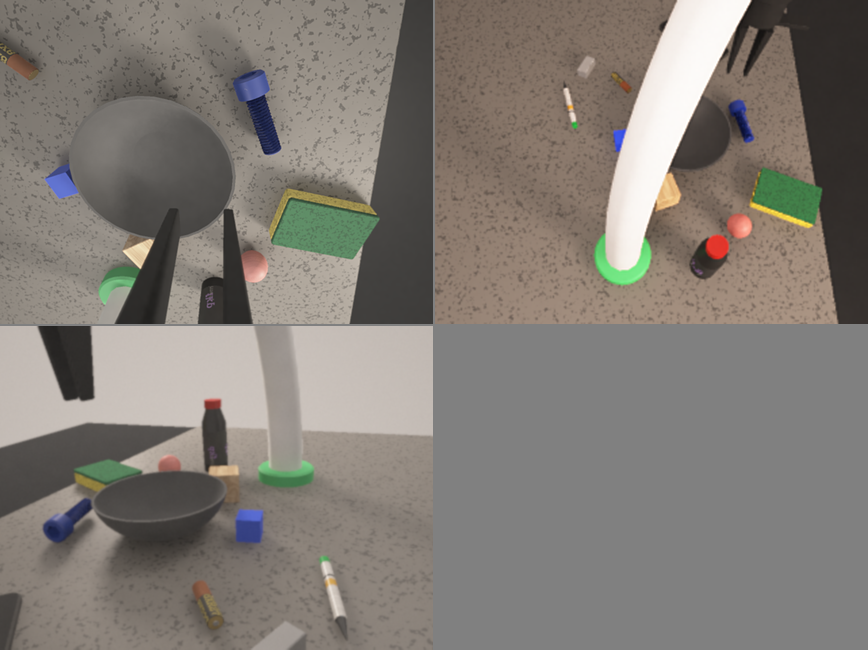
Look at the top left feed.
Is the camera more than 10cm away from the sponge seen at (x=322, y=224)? Yes
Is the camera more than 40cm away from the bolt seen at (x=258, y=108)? No
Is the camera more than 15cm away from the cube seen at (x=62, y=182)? Yes
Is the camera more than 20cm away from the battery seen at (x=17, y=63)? Yes
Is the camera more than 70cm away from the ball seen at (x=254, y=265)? No
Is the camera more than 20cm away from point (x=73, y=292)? Yes
